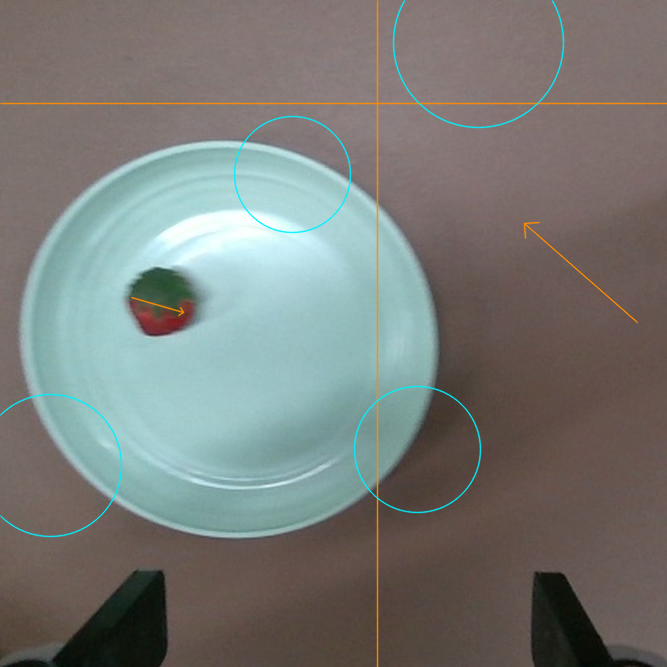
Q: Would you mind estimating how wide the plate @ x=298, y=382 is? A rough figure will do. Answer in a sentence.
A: Measured across, the plate @ x=298, y=382 comes to 20 centimeters.
